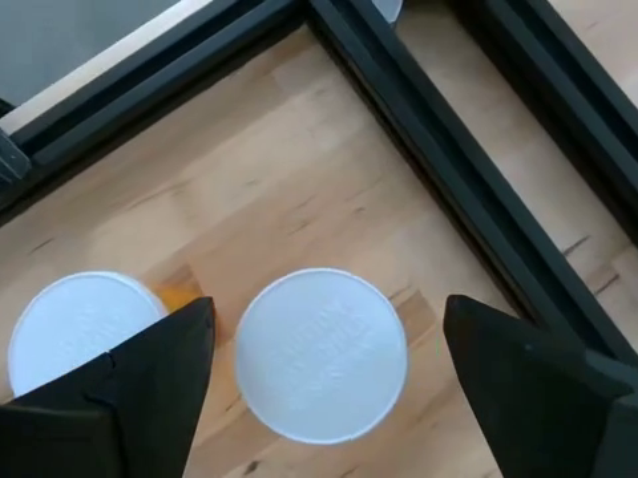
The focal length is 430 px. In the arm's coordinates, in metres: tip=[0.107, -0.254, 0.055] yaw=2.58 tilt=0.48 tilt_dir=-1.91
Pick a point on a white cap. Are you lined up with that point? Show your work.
White cap: at (320, 364)
Where the gripper would land: (337, 312)
Gap right in the image ≈ -0.004 m
Gap up in the image ≈ -0.012 m
Image right, in the arm's axes = (cos(yaw), sin(yaw)) = (cos(2.58), sin(2.58)) = (-0.846, 0.533)
Image up, in the arm's axes = (-sin(yaw), cos(yaw)) = (-0.533, -0.846)
Move = gap right · image right + gap up · image up = -0.004 · (-0.846, 0.533) + (-0.012) · (-0.533, -0.846) = (0.010, 0.008) m
New position = tip + move = (0.107, -0.254) + (0.010, 0.008) = (0.117, -0.246) m
Length of the move = √(0.010² + 0.008²) = 0.013 m
Lined up (within 0.02 m)? 0.013 < 0.02, so yes
